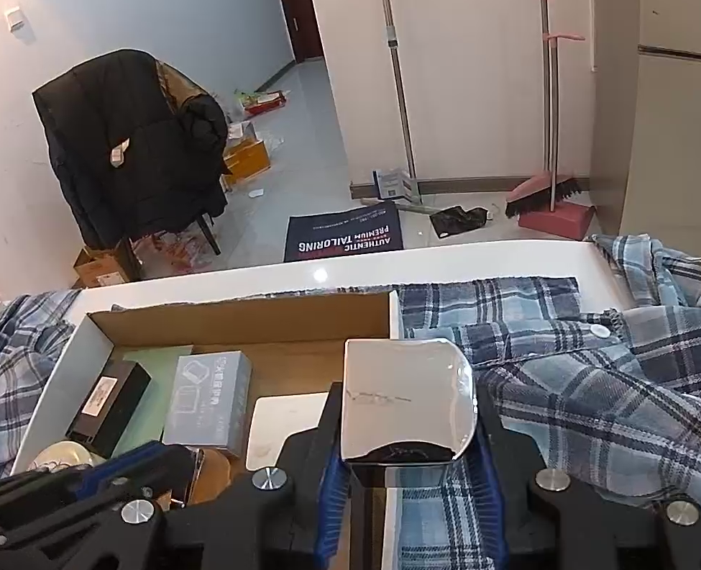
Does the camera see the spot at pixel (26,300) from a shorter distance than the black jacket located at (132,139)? Yep
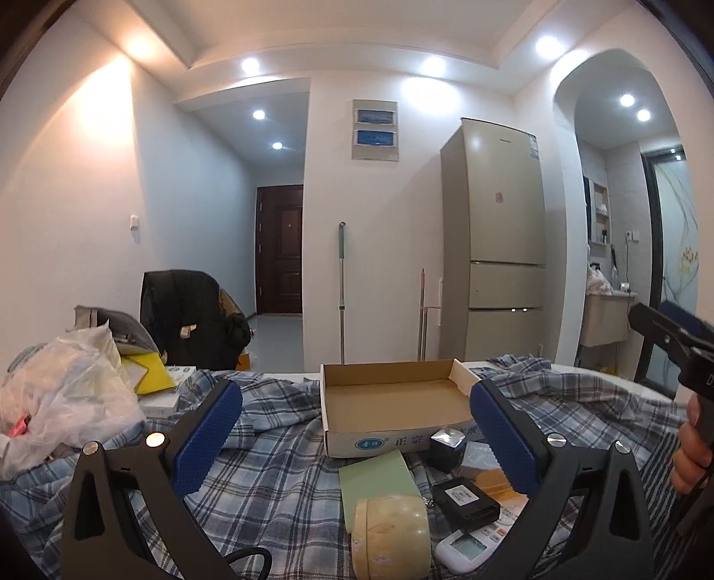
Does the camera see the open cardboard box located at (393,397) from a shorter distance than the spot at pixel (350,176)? Yep
